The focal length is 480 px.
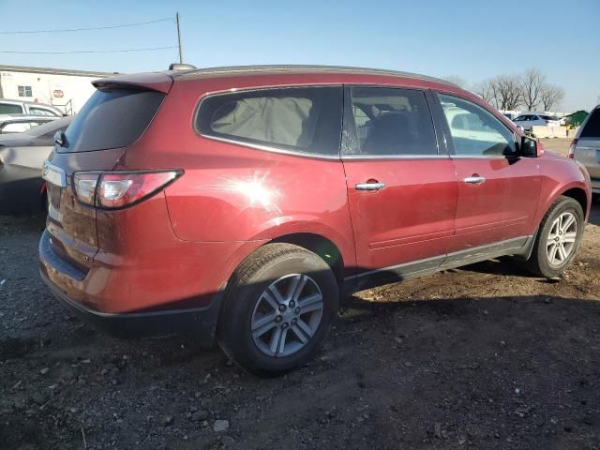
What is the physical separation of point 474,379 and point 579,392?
565 mm

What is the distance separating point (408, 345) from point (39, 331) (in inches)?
103

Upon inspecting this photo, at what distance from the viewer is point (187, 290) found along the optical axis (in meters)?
2.49

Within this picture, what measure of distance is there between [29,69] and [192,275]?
44.3 metres

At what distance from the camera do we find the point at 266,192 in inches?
103

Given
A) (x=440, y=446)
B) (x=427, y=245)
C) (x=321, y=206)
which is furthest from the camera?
(x=427, y=245)

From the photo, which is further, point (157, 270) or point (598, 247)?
point (598, 247)

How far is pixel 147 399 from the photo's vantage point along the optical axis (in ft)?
8.75

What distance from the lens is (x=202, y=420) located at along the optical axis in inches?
98.3

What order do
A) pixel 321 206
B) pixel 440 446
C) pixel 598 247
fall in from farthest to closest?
pixel 598 247, pixel 321 206, pixel 440 446

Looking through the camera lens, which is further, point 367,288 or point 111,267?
point 367,288

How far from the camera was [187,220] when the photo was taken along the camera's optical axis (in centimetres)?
241

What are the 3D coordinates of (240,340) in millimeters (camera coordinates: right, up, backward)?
(-332, -646, -2656)

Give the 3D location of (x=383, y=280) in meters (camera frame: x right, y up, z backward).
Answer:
(0.59, -0.39, -3.36)

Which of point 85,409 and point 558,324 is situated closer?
point 85,409

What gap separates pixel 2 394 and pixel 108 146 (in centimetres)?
152

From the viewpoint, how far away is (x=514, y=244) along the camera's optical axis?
4164 millimetres

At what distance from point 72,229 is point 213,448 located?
1378 mm

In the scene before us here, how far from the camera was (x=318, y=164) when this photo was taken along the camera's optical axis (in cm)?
284

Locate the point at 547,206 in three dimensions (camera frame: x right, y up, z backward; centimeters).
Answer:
(222, 16, -428)

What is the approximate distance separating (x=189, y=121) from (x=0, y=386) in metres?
1.88

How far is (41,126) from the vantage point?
6.60 meters

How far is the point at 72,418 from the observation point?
98.0 inches
